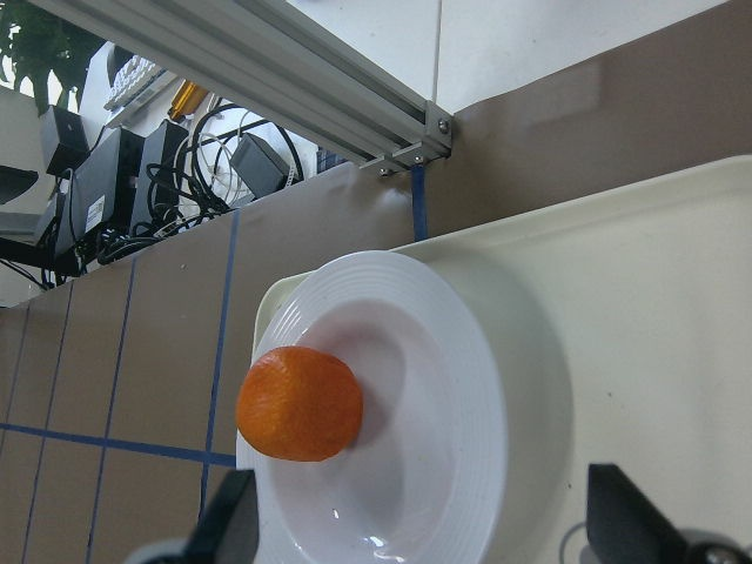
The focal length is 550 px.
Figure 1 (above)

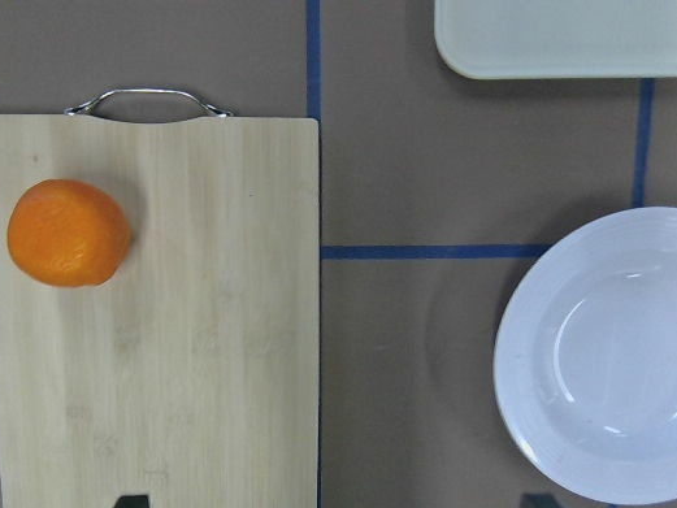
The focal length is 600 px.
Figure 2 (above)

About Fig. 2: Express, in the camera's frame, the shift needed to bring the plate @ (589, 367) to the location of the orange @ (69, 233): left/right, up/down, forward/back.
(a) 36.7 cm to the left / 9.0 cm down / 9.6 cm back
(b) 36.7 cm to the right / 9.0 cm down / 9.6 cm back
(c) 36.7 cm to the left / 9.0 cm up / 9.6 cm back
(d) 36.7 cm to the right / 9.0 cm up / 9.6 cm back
c
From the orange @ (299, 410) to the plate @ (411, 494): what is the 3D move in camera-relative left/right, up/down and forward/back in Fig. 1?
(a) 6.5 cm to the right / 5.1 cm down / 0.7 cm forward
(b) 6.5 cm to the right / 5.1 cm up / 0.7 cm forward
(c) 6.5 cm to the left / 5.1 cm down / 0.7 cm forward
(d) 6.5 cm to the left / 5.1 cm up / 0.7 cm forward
a
